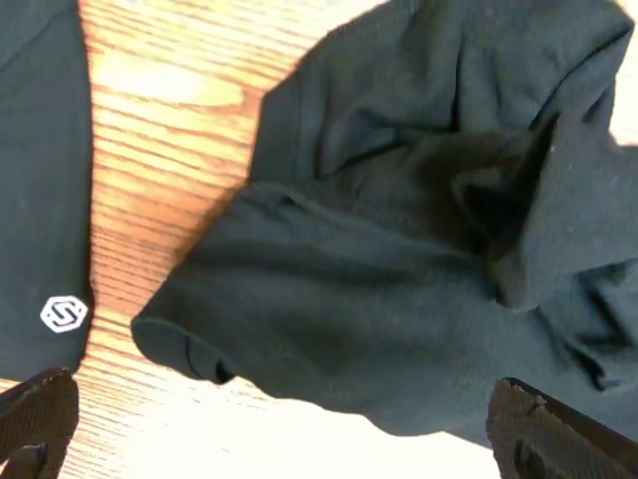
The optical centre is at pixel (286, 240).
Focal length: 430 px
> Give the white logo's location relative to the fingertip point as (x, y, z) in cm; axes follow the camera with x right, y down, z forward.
[-10.6, 0.0, 11.1]
